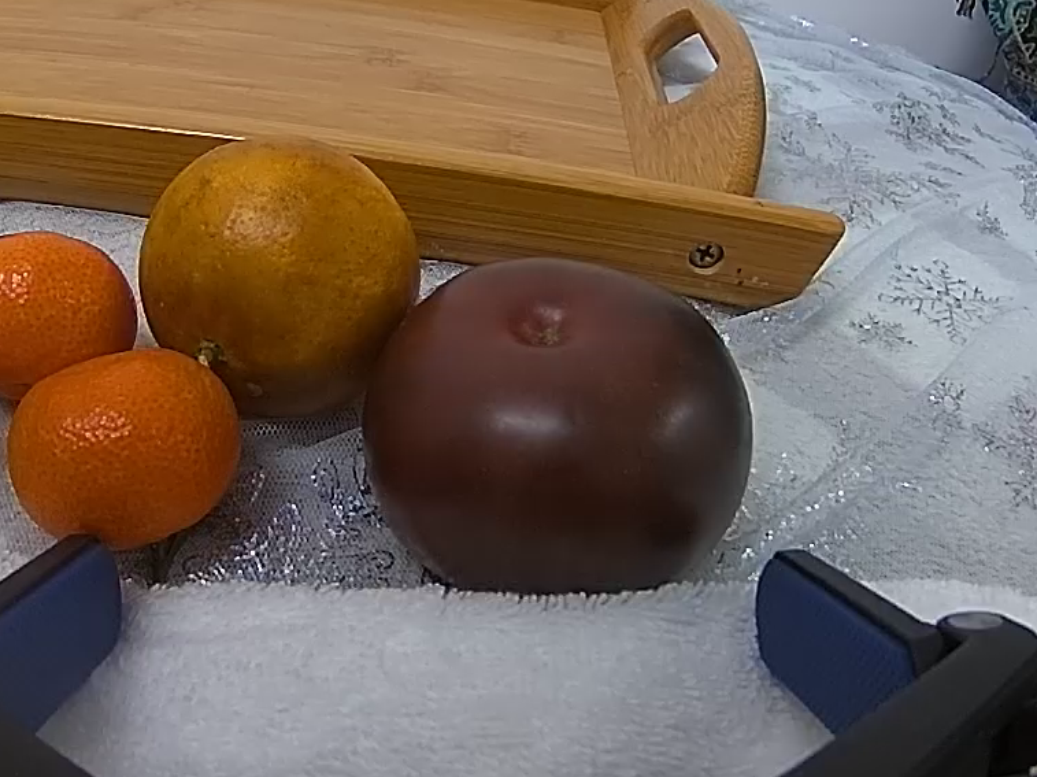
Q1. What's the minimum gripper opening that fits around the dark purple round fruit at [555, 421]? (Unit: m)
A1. 0.063

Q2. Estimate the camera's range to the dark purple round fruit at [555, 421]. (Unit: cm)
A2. 15.1

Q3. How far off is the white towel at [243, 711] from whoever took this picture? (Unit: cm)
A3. 12.6

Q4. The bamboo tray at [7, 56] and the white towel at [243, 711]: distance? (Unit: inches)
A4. 10.5

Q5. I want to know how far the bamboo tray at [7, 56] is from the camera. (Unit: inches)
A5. 12.5

